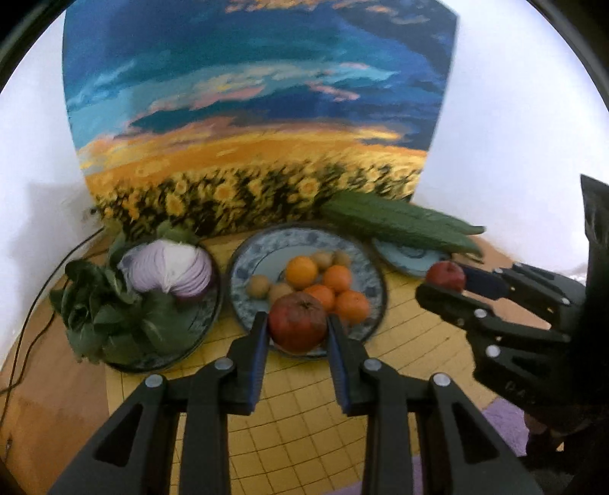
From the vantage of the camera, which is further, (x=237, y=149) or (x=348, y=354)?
(x=237, y=149)

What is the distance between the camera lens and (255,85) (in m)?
0.18

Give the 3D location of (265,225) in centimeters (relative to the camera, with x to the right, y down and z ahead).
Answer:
(-4.0, -4.8, 31.7)

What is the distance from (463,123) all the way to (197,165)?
1.320 feet

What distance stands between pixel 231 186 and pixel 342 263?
15.6 cm

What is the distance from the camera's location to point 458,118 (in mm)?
256

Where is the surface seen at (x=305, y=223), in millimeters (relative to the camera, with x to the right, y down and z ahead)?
(14, -47, 298)

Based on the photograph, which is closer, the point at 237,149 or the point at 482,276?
the point at 482,276

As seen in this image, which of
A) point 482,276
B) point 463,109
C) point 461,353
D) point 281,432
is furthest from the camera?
point 463,109

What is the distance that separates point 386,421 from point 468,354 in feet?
0.83

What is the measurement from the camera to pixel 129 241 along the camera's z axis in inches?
9.78

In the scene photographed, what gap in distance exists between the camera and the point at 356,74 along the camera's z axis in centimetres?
19.5

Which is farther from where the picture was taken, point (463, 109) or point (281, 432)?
point (463, 109)

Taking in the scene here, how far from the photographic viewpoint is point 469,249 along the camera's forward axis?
0.28 meters

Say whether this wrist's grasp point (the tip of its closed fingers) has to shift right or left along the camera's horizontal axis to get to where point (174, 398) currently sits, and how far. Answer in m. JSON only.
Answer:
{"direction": "left", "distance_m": 0.041}

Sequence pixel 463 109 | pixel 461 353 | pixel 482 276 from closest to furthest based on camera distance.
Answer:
pixel 482 276, pixel 461 353, pixel 463 109

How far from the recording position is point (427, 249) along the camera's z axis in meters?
0.31

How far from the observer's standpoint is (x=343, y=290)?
0.742ft

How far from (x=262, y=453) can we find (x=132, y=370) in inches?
5.23

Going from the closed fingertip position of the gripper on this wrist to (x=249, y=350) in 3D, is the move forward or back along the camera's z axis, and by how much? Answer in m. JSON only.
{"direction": "back", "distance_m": 0.043}

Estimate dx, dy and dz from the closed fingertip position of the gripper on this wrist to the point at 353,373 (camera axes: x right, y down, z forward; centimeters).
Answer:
(2.2, 0.6, -5.6)

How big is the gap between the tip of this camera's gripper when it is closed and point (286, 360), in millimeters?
92

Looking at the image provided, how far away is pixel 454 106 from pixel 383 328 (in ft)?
1.18

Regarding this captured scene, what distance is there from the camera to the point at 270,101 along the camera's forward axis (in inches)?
7.81

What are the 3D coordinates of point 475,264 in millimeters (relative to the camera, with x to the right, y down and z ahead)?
(318, 7, 317)

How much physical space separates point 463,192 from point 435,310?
0.35m

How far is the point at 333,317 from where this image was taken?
4.41 inches
